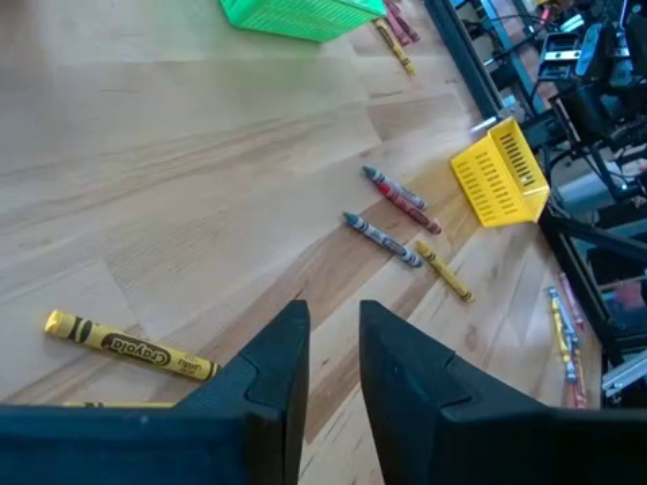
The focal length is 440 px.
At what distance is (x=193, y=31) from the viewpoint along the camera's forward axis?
0.276 metres

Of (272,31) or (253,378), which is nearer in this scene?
(253,378)

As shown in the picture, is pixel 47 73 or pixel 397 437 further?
pixel 47 73

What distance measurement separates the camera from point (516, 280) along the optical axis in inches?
21.57

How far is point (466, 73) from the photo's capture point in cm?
71.3

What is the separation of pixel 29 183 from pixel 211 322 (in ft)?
0.327

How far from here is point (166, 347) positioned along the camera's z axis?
18.3 centimetres

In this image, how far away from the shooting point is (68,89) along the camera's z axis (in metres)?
0.198

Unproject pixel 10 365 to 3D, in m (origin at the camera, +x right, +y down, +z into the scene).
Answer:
(-0.110, 0.043, 0.145)

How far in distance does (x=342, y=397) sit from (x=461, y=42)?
0.640 meters

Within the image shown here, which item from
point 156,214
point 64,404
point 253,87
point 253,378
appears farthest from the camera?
point 253,87

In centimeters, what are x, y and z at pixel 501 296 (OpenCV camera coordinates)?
(19.6, 6.0, 49.4)

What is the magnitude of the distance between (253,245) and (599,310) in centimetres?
70.6

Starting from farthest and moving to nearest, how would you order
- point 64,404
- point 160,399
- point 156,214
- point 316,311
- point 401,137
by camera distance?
point 401,137 → point 316,311 → point 156,214 → point 160,399 → point 64,404

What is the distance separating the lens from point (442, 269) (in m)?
0.404

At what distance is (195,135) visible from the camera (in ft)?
0.807

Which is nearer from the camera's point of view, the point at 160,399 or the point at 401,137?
the point at 160,399

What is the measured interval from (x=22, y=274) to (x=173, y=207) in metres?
0.078

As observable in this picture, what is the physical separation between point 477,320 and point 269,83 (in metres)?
0.290

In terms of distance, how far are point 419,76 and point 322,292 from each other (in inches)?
15.24

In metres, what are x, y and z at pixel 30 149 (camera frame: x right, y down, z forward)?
(-0.123, -0.039, 0.176)

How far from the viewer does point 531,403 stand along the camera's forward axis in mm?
62

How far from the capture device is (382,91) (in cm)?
45.7
